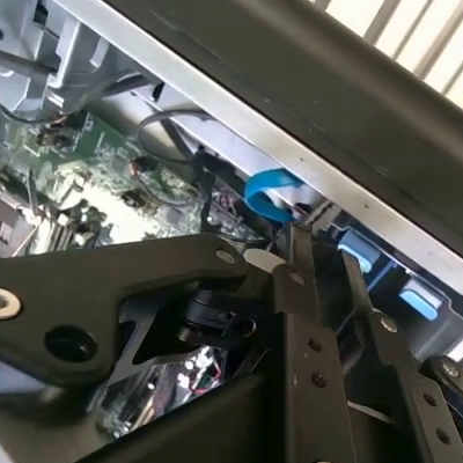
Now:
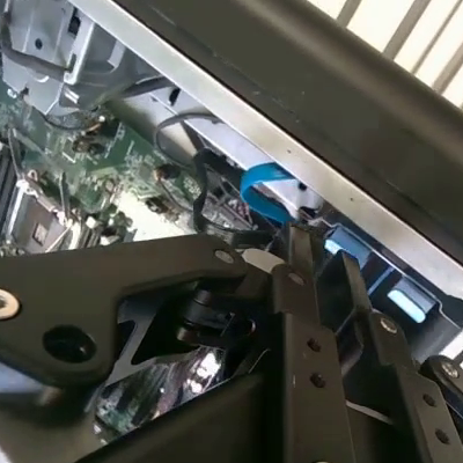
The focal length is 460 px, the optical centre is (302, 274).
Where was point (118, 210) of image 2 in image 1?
[90, 204]
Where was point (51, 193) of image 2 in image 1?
[15, 190]
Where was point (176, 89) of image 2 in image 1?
[161, 86]
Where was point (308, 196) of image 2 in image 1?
[303, 192]
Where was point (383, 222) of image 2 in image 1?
[398, 227]
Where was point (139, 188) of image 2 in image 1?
[113, 181]
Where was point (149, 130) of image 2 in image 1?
[122, 122]
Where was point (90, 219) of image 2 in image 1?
[62, 216]
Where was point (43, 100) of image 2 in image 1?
[7, 94]
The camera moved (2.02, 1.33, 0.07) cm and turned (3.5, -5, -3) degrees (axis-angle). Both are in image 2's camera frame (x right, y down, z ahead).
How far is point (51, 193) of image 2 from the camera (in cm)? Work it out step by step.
In image 1: (15, 190)
Lens distortion: small
With the camera's turn undone = (15, 190) rotated by (-3.5, 5, 3) degrees = (74, 209)
Shift in x = 74 - 51 = 23 px
Pixels from centre = 74 - 302 = -228 px
Depth = (focal length × move right - pixels from centre × move ahead) / shift = (460 × 2.02 - (-228) × 0.07) / 23 = (929.2 - (-15.96)) / 23 = 945.16 / 23 = 41.1 cm
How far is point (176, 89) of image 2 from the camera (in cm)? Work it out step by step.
In image 1: (161, 86)
Lens distortion: small
With the camera's turn undone = (161, 86) rotated by (-3.5, 5, 3) degrees = (215, 116)
Shift in x = 215 - 176 = 39 px
Pixels from centre = 215 - 302 = -87 px
Depth = (focal length × move right - pixels from centre × move ahead) / shift = (460 × 2.02 - (-87) × 0.07) / 39 = (929.2 - (-6.09)) / 39 = 935.29 / 39 = 24.0 cm
